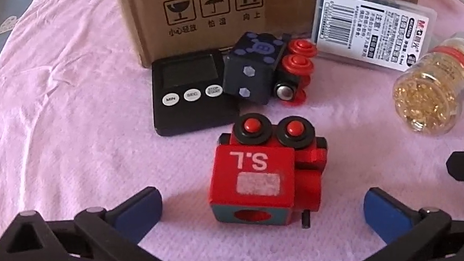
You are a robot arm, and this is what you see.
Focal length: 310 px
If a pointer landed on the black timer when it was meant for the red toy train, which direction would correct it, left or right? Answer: Right
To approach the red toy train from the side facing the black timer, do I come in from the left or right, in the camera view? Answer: Left
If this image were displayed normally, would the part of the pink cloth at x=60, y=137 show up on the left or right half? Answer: Left
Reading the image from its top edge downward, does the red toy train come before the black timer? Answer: No
